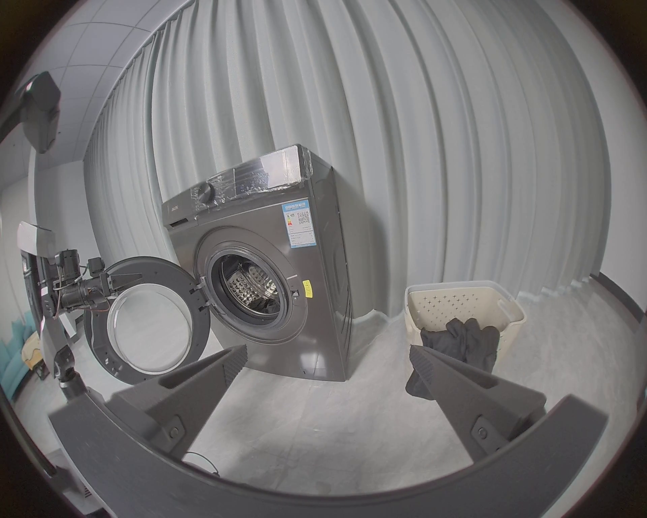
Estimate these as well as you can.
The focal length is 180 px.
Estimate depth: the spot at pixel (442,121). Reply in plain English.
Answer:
Maybe 53.6 cm.
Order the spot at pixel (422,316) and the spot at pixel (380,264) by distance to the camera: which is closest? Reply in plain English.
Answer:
The spot at pixel (422,316) is closest.
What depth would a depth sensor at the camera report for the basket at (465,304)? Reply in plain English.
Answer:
I'd estimate 57.2 cm.
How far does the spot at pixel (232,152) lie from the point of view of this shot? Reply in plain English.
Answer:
It's roughly 82.6 cm from the lens.
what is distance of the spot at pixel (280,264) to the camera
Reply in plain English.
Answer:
Looks like 47.7 cm.
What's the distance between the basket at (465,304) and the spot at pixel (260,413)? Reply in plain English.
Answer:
Roughly 93.3 cm.
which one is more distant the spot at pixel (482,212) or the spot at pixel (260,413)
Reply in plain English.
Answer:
That would be the spot at pixel (482,212).
